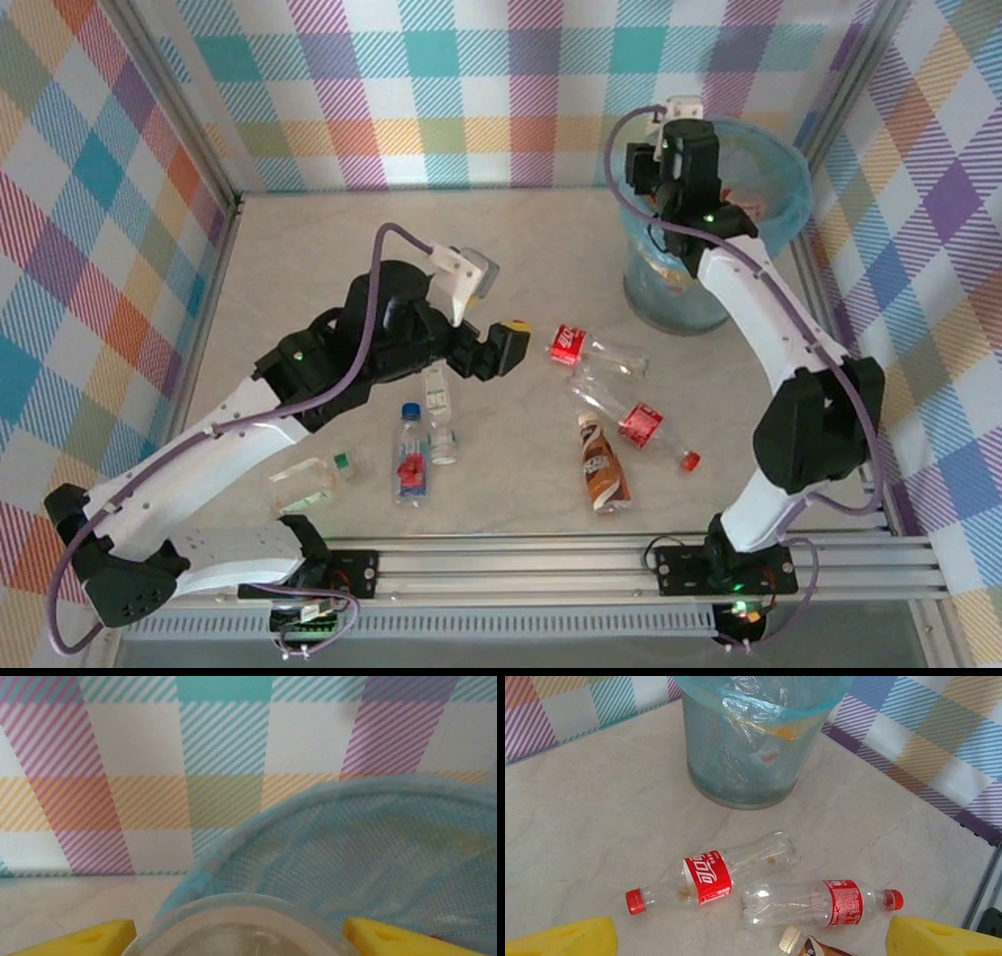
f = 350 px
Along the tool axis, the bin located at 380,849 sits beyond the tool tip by 0.130 m.
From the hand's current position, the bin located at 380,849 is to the right.
